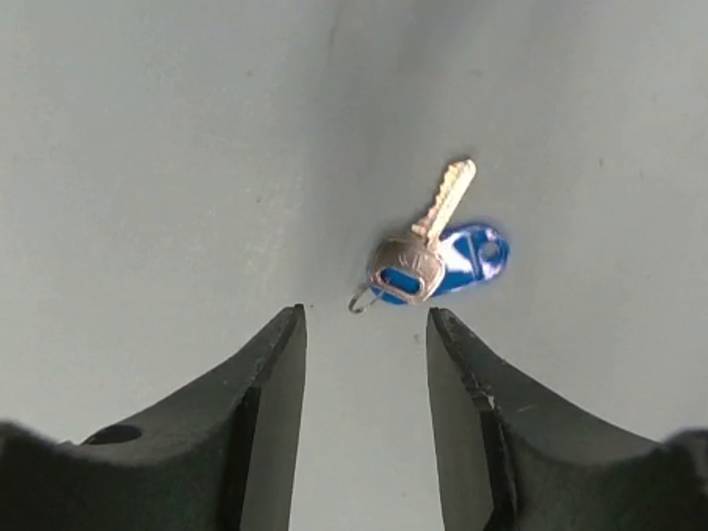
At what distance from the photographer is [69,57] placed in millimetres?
191

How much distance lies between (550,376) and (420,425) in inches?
2.04

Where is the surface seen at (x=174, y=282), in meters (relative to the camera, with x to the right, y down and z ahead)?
(-0.063, 0.006, 0.216)

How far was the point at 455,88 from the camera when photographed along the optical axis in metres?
0.191

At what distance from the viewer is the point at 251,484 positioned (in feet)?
0.274

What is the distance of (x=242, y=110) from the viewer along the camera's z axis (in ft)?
0.641

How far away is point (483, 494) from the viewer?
0.253 ft

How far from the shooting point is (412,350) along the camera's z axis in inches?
8.78

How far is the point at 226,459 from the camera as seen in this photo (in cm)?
7.2

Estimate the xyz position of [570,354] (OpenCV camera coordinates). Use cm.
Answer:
(7.9, 3.2, 22.1)

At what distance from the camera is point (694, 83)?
0.187 m

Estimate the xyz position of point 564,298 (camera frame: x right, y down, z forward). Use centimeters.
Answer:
(7.4, 1.2, 21.4)

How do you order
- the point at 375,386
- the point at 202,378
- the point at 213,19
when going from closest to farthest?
the point at 202,378
the point at 213,19
the point at 375,386

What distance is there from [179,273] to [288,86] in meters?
0.075

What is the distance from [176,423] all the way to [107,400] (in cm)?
17.0

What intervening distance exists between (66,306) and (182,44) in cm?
10.2

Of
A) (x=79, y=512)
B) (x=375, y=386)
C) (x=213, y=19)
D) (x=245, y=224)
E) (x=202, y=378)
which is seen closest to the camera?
(x=79, y=512)

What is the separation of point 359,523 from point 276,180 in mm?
145

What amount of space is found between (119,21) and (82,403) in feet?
0.458

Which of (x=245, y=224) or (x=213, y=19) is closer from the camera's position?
(x=213, y=19)

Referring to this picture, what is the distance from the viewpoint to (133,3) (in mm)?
185

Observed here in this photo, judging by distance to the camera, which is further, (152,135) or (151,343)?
(151,343)

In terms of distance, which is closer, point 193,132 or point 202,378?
point 202,378
